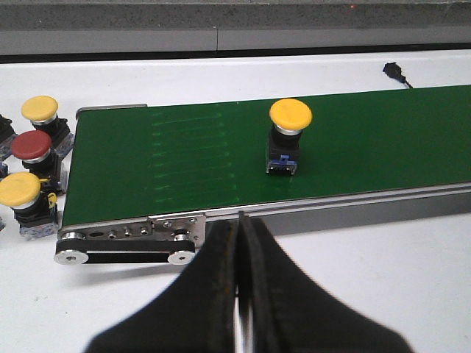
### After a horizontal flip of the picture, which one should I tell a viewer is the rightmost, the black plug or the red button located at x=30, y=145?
the red button

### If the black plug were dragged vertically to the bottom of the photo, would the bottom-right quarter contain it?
yes

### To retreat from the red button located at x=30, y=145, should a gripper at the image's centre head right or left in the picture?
right

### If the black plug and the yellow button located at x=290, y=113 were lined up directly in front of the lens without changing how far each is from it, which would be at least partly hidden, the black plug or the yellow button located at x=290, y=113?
the black plug

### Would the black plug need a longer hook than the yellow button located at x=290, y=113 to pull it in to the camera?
yes

